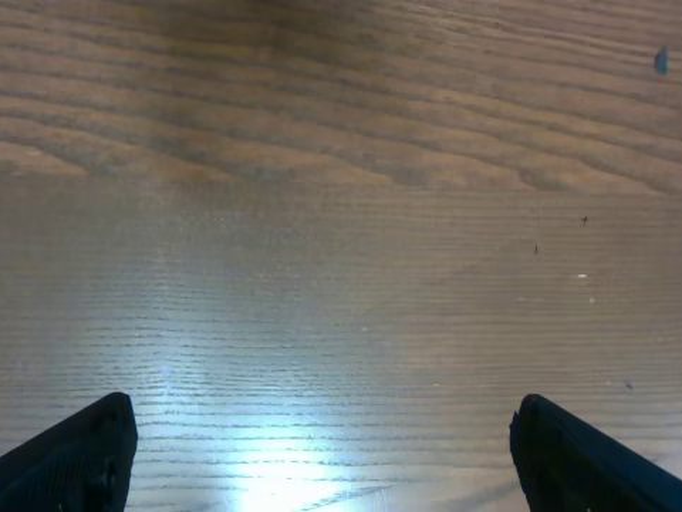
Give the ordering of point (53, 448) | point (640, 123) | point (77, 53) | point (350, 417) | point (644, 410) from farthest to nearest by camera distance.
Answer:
point (644, 410) → point (640, 123) → point (350, 417) → point (77, 53) → point (53, 448)

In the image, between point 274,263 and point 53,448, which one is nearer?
point 53,448

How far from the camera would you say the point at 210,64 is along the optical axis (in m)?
0.235

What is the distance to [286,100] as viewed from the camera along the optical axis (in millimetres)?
245

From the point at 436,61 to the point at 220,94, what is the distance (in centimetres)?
12.2

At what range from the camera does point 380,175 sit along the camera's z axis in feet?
0.857

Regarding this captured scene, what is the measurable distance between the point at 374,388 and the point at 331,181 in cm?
12.3

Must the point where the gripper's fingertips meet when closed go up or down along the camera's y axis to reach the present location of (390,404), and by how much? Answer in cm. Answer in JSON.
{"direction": "down", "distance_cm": 5.5}

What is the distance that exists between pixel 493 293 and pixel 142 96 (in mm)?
226

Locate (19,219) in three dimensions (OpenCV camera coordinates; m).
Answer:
(-0.160, -0.018, 0.221)

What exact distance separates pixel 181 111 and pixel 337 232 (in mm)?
104

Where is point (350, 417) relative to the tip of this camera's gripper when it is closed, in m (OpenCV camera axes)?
(0.010, 0.061, 0.176)

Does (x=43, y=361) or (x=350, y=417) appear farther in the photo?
(x=350, y=417)

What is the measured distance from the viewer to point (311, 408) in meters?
0.266

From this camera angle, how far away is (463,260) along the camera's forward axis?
0.912 ft

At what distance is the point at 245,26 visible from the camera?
0.237 metres

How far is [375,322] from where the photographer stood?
0.269m

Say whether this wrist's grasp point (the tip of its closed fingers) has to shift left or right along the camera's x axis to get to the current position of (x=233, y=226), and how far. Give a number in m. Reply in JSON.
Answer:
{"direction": "left", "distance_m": 0.053}

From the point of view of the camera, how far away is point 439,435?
0.286m

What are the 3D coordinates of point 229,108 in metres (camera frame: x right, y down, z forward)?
(-0.059, -0.077, 0.239)

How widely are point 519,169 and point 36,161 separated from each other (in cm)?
26.4

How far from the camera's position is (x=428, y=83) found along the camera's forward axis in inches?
10.32

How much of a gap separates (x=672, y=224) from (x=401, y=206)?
0.189 metres

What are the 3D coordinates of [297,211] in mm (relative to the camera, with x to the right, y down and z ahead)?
(-24, -24, 252)

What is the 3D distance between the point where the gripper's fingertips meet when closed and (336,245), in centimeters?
16.9

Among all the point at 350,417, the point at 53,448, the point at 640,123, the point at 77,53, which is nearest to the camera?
the point at 53,448

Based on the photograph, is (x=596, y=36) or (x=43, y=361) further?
(x=596, y=36)
